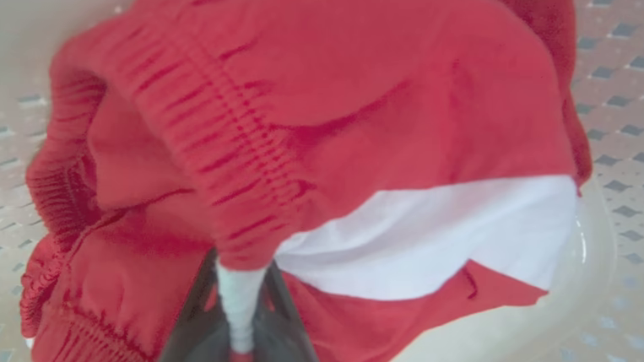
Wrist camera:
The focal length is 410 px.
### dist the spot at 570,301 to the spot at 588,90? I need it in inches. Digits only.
3.6

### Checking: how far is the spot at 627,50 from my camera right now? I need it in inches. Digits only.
6.1

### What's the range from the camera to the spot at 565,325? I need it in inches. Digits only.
7.7

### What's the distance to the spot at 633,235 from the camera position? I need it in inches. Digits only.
7.3

